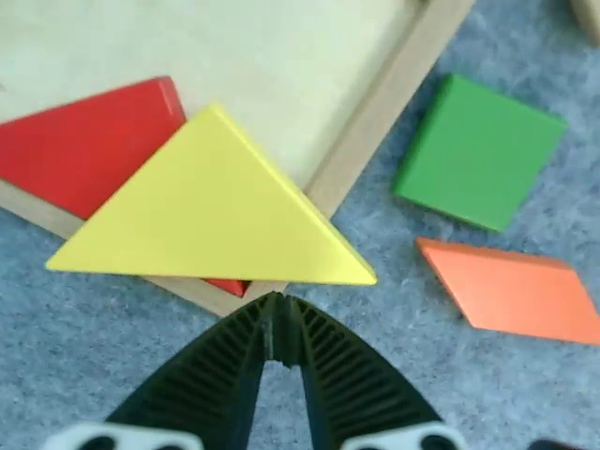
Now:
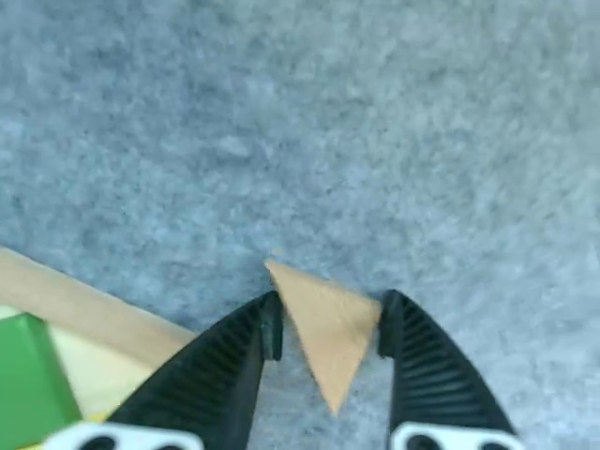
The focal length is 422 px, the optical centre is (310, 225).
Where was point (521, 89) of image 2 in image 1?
out of view
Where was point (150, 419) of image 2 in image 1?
on the gripper
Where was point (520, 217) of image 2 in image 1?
out of view
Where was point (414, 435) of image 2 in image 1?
on the gripper
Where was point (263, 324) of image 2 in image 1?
on the gripper
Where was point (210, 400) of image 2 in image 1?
on the gripper
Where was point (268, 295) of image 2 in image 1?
on the gripper
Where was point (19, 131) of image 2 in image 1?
out of view
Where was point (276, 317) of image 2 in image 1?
on the gripper
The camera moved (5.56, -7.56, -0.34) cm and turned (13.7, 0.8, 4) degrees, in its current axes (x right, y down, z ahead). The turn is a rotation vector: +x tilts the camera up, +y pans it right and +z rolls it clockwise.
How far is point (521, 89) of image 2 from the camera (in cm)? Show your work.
In image 1: out of view, so can't triangulate
Depth by eye ≈ 11.2 cm
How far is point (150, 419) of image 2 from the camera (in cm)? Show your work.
In image 1: it moves with the camera, so can't triangulate
Depth by eye ≈ 7.8 cm
